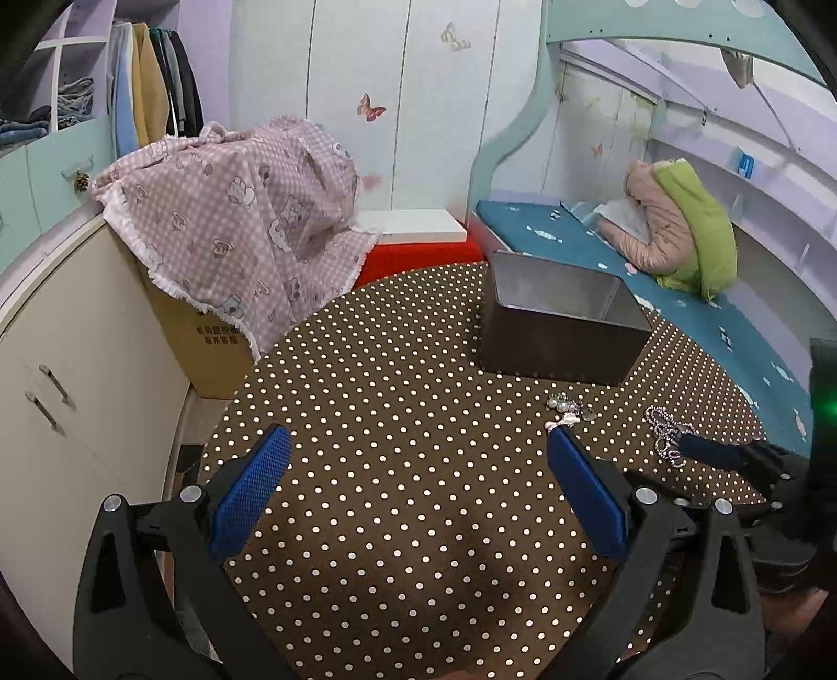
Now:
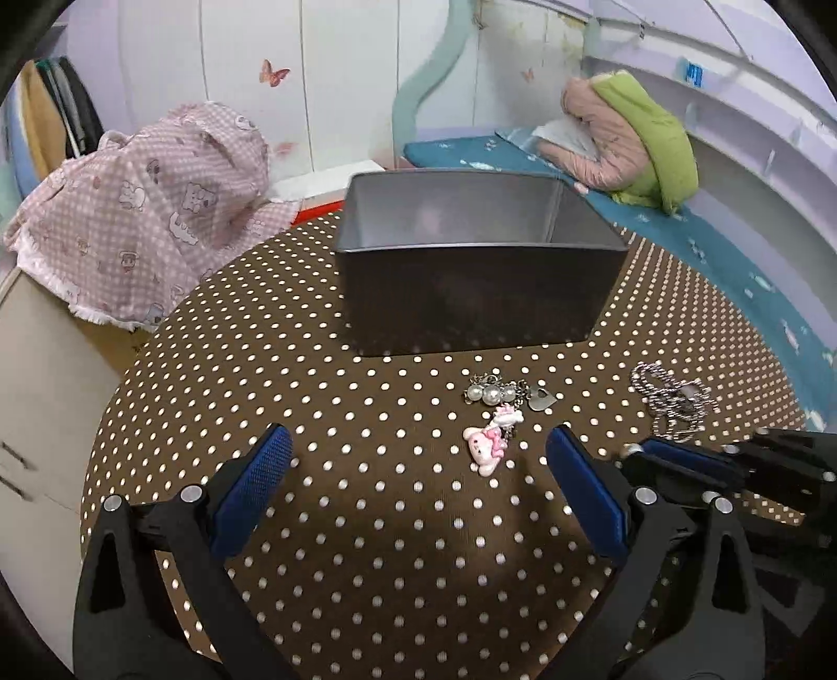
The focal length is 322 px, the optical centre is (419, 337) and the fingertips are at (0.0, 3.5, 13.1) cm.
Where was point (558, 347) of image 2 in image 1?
[601, 387]
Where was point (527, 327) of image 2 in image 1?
[582, 370]
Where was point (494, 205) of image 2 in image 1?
[569, 288]
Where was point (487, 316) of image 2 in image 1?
[556, 359]
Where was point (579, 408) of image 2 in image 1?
[610, 424]
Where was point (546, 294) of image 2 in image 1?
[599, 352]
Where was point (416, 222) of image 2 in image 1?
[517, 289]
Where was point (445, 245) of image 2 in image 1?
[542, 311]
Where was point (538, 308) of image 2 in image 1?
[589, 359]
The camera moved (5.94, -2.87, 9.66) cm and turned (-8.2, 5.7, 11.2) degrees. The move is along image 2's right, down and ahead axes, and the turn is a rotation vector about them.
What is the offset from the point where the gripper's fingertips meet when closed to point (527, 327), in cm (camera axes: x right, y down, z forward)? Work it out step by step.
Match in image 1: (582, 370)
Lens distortion: small
Corrected for the turn = (582, 370) rotated by (8.2, -5.7, -11.2) degrees = (543, 296)
Disparity in y = 296 - 327 = -31 px
Pixels from centre = 296 - 337 = -41 px
Depth = (focal length × move down - pixels from centre × move ahead) / disparity = (322 × (-2.87) - (-41) × 9.66) / (-31) = (-924.14 - (-396.06)) / (-31) = -528.08 / (-31) = 17.0 cm
Right of the camera ≈ 6.0 cm
Down from the camera ≈ -0.5 cm
Offset = (right, down, depth) - fingertips = (6.0, -0.5, 17.0) - (0.0, 3.5, 13.1) = (6.0, -4.0, 3.9) cm
Would the fingertips close on that exact spot? no
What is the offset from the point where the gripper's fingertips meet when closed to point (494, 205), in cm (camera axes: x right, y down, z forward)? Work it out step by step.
Match in image 1: (569, 288)
Lens distortion: too large to triangulate
Depth ≈ 20.5 cm
Right of the camera ≈ 5.2 cm
Down from the camera ≈ -9.1 cm
Offset = (right, down, depth) - fingertips = (5.2, -9.1, 20.5) - (0.0, 3.5, 13.1) = (5.2, -12.6, 7.4) cm
Would the fingertips close on that exact spot? no
